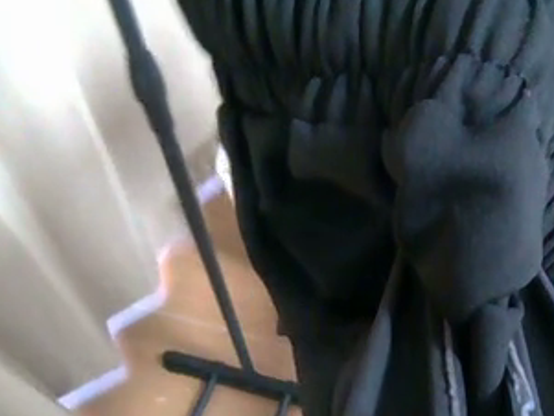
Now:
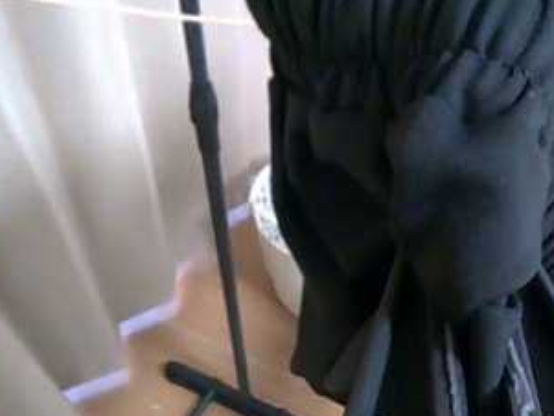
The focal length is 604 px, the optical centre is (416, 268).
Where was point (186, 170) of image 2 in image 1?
[144, 148]
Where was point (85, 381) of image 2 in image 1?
[80, 385]
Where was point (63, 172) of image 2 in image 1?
[12, 178]
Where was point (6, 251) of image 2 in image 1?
out of view
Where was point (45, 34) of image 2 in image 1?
out of view
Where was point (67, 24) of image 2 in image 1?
out of view
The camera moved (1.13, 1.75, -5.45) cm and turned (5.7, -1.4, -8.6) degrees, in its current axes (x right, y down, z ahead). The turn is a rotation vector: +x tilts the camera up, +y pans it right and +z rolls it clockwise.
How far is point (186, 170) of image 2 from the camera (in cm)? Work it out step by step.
Same point in image 1: (144, 148)
Lens distortion: small
With the camera's turn undone = (144, 148) rotated by (-5.7, 1.4, 8.6) degrees = (182, 173)
Parallax in x = 182 − 186 = -4 px, too small to triangulate
Depth by eye ≈ 123.2 cm
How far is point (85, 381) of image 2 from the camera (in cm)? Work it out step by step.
Same point in image 1: (80, 385)
Lens distortion: small
With the camera's turn undone = (80, 385) rotated by (-5.7, 1.4, 8.6) degrees = (74, 395)
Parallax in y = 395 − 381 = 14 px
Pixels from centre = 395 − 268 = 127 px
Depth = (focal length × move down − pixels from centre × move ahead) / parallax = (604 × 1.75 − 127 × (-5.45)) / 14 = (1057 − (-692.15)) / 14 = 1749.15 / 14 = 124.9 cm
